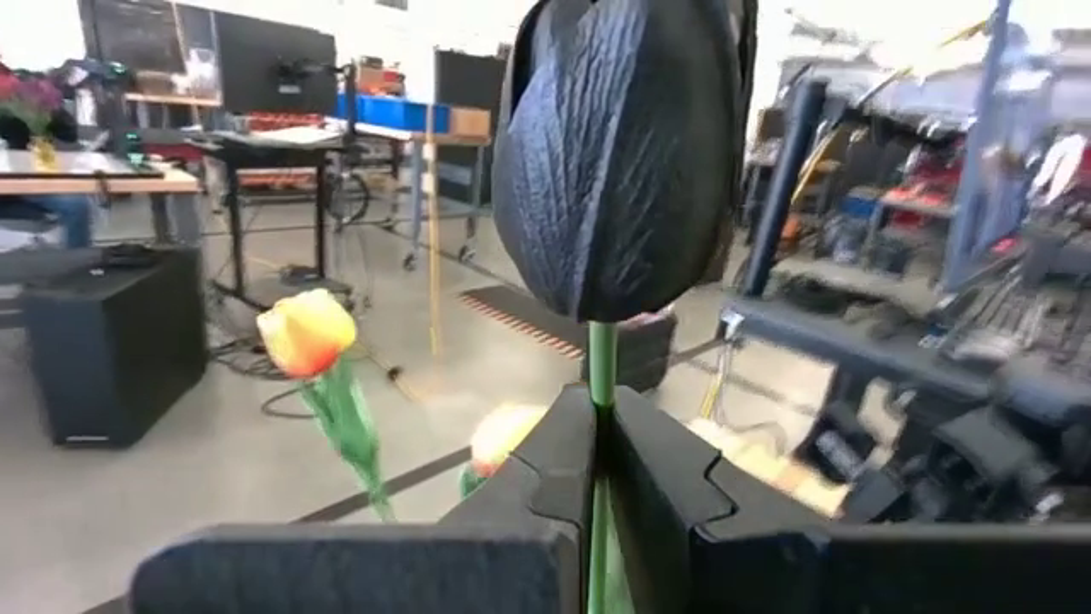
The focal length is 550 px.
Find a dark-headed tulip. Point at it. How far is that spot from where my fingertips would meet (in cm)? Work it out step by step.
Where the fingertips would meet: at (601, 408), depth ≈ 11.0 cm
Dark-headed tulip: at (623, 156), depth ≈ 7.2 cm
Ahead = object depth − fingertip depth = 7.2 − 11.0 = -3.8 cm
Right of the fingertips ≈ -0.1 cm
Down from the fingertips ≈ -3.9 cm
Total distance = √(ahead² + right² + down²) = √((-3.8)² + (-0.1)² + (-3.9)²) = 5.4 cm
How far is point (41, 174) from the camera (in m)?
1.969
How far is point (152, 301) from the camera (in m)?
2.025
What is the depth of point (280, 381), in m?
2.506
